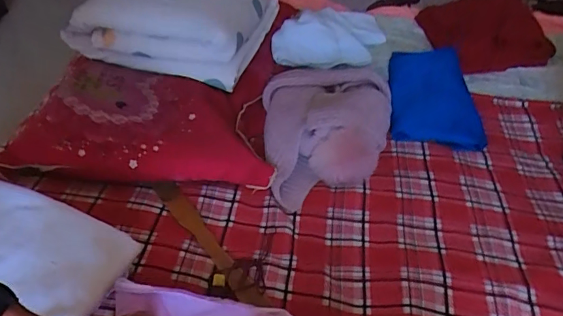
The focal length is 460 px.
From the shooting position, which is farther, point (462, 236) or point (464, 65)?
point (464, 65)

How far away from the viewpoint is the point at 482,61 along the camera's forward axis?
99.0 cm

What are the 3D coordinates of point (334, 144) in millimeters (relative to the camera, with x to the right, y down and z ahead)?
(88, -22, 758)

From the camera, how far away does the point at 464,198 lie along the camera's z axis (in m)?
0.720

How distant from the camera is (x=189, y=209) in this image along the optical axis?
73.8 cm

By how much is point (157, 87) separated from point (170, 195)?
0.219 meters

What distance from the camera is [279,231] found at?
27.44 inches

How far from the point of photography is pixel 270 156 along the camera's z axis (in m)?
0.806

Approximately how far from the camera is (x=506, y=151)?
2.681 ft

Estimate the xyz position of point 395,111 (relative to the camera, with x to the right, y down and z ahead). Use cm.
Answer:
(21.7, -8.9, 87.4)

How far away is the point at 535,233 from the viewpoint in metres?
0.667

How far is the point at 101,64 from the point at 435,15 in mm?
817

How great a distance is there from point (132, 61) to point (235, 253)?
1.570 feet

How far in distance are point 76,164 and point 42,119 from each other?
0.374 feet

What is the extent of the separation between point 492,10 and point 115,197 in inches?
35.15

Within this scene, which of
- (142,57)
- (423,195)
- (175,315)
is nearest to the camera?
(175,315)

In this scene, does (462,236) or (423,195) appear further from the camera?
(423,195)

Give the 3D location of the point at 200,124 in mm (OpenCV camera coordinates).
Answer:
(-144, -60, 817)

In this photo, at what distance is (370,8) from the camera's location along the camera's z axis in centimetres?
126.8

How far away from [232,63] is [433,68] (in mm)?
423

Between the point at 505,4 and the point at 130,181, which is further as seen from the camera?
the point at 505,4

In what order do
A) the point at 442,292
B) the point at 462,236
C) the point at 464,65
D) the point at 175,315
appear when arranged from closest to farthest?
the point at 175,315 → the point at 442,292 → the point at 462,236 → the point at 464,65

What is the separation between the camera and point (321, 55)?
109.9 cm
